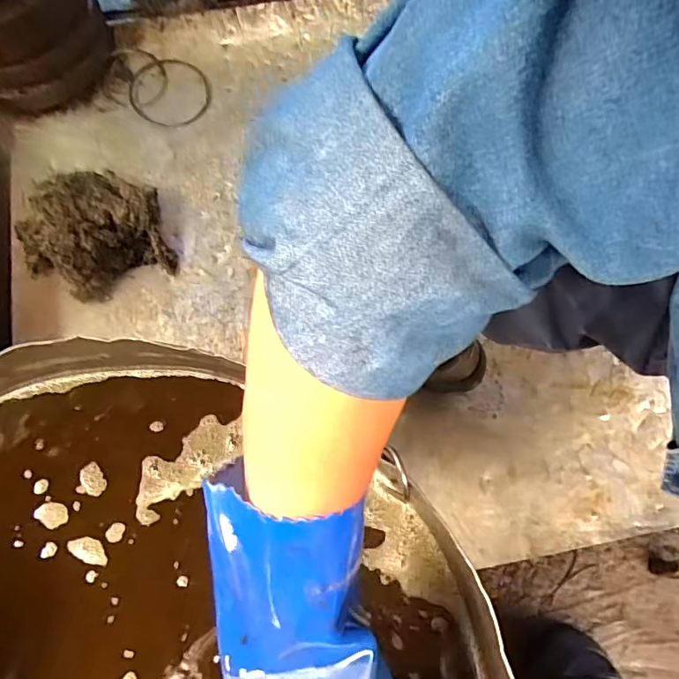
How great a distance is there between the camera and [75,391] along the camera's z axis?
46.6 centimetres

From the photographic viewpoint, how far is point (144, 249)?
2.638 feet

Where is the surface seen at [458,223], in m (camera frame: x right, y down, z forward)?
(0.034, -0.033, 0.150)

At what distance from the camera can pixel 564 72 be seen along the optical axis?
0.130 m

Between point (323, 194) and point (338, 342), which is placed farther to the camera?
point (338, 342)

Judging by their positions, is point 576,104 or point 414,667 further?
point 414,667

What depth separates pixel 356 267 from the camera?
0.155m

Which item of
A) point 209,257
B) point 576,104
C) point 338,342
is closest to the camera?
point 576,104

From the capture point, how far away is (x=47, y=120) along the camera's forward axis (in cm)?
87.8

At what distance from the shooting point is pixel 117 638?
1.330 ft

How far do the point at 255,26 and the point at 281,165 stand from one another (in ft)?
2.868

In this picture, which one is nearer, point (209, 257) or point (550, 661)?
point (550, 661)

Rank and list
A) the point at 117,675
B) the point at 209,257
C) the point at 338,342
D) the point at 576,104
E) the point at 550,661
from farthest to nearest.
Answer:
1. the point at 209,257
2. the point at 550,661
3. the point at 117,675
4. the point at 338,342
5. the point at 576,104

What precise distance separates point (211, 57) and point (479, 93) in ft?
3.045

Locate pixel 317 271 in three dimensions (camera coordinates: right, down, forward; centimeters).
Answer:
(-0.7, -2.0, 15.8)

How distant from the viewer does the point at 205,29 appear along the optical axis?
914 mm

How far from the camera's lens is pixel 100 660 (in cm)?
40.1

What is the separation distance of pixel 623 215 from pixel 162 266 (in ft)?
2.422

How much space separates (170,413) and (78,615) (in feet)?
0.544

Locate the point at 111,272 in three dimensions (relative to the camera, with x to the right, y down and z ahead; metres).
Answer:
(-0.336, -0.099, 0.788)

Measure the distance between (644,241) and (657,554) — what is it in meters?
0.698

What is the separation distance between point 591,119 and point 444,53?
4.0cm

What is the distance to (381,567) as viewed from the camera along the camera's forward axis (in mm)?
424
